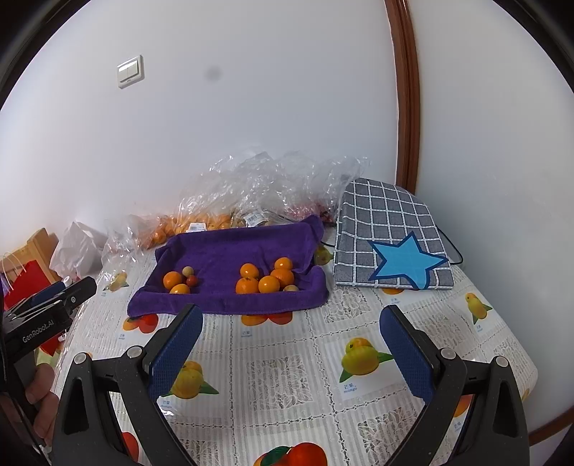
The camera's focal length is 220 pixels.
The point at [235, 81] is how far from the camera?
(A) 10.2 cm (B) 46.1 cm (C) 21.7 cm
(B) 46.1 cm

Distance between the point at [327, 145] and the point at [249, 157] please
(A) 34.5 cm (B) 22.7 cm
(B) 22.7 cm

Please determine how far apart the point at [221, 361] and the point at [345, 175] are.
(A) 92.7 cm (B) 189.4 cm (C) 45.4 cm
(C) 45.4 cm

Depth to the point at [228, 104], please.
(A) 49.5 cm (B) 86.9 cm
(A) 49.5 cm

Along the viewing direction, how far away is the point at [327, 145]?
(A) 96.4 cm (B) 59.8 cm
(B) 59.8 cm

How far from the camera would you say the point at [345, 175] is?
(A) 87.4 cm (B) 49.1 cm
(B) 49.1 cm

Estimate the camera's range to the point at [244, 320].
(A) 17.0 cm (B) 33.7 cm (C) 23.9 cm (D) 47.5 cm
(B) 33.7 cm

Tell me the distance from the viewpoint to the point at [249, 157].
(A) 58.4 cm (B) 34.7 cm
(A) 58.4 cm

